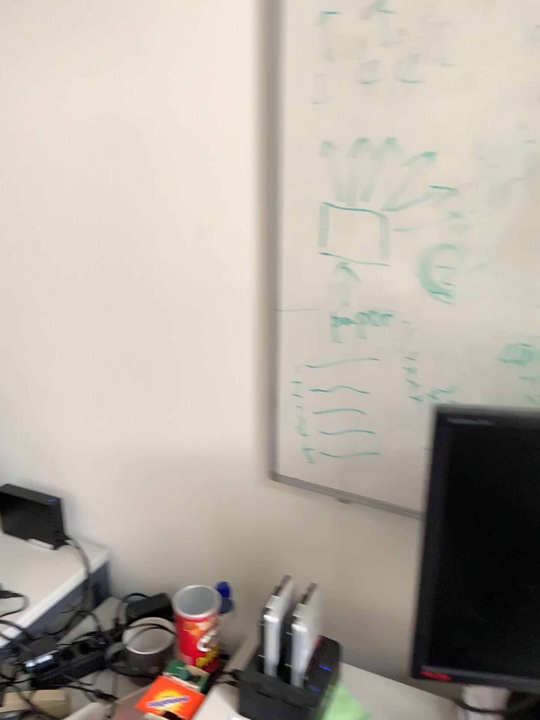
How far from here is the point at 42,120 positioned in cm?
116

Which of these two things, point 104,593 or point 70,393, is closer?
point 70,393

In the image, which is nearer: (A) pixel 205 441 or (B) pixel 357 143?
(B) pixel 357 143

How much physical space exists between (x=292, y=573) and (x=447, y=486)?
61 cm

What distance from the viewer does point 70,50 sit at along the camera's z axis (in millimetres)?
1090

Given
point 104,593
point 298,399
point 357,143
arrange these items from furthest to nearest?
point 104,593
point 298,399
point 357,143

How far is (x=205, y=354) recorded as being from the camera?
3.72 ft

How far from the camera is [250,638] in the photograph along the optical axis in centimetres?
115

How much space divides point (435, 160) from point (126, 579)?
116cm

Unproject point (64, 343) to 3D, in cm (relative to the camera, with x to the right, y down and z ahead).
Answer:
(-45, -2, 130)

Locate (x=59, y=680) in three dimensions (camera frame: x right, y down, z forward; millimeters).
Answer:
(-401, 628, 1141)

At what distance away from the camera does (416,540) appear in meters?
1.01

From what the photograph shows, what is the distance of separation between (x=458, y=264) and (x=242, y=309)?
1.27 ft

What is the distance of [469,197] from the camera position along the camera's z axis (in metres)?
0.83

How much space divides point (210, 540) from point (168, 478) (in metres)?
0.16

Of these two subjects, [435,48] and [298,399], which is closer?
[435,48]

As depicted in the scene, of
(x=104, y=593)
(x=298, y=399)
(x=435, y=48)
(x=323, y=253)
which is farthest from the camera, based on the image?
(x=104, y=593)

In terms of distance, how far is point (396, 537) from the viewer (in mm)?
1045

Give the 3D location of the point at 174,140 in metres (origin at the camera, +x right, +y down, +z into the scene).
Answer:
(-0.16, -0.37, 1.04)

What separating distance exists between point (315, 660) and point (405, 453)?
14.3 inches

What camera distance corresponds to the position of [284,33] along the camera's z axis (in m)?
0.89

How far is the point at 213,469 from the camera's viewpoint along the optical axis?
3.94 feet

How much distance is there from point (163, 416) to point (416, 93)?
761 millimetres
